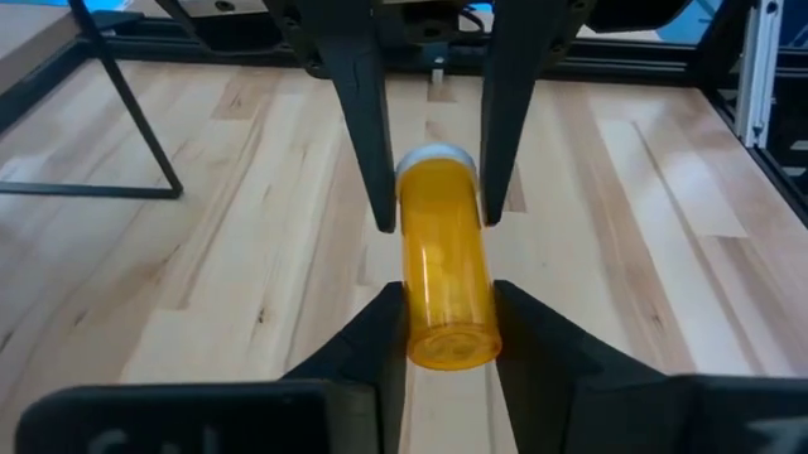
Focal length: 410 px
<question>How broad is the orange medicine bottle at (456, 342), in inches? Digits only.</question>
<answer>0.8</answer>
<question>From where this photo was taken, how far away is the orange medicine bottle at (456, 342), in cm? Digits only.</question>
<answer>9.0</answer>
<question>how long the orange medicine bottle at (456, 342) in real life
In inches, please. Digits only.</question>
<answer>2.5</answer>
